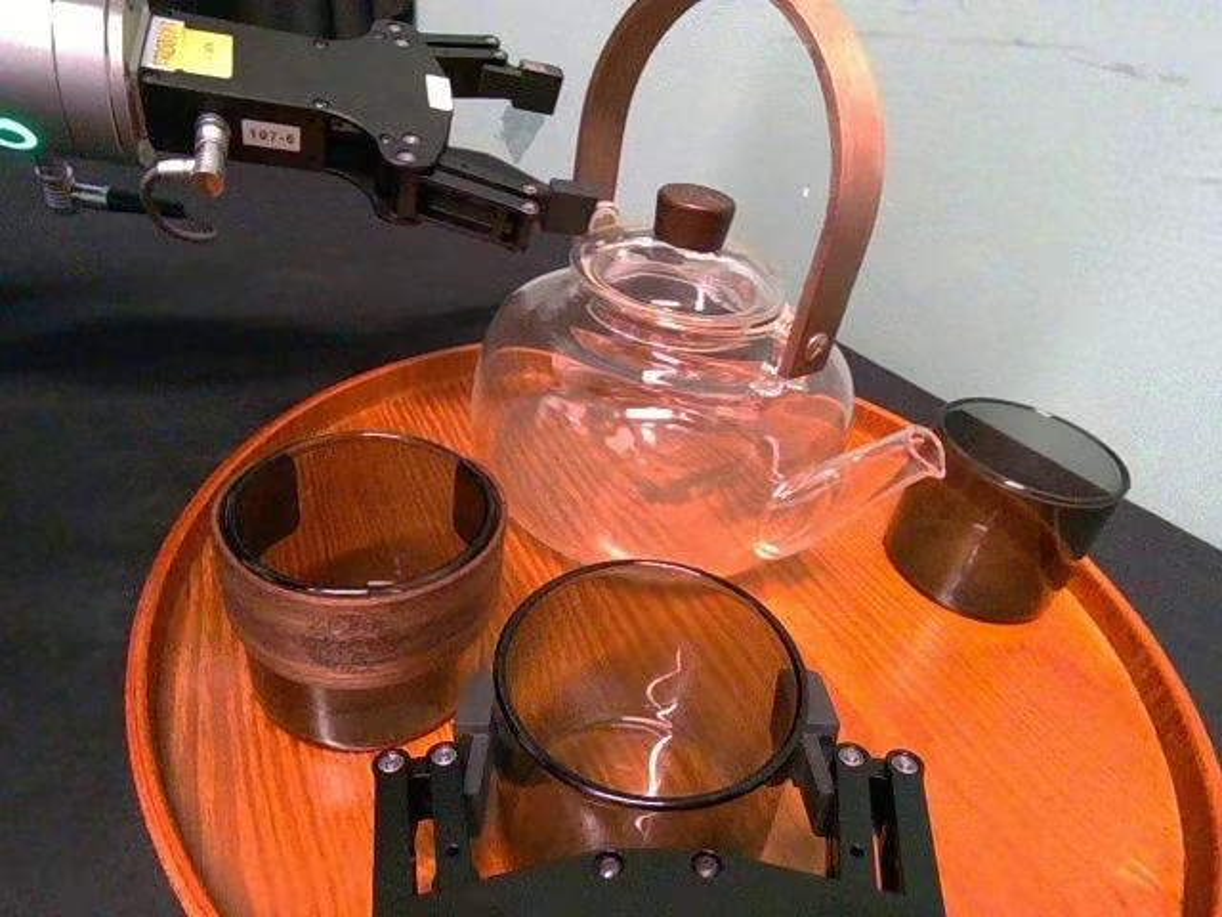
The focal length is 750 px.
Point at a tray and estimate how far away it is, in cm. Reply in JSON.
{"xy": [1058, 734], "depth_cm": 23.7}
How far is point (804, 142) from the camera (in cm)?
48.7
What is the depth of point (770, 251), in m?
0.53
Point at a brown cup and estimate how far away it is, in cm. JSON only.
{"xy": [358, 539], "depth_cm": 23.2}
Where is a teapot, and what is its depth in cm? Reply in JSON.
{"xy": [663, 405], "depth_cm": 23.4}
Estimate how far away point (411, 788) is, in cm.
14.9
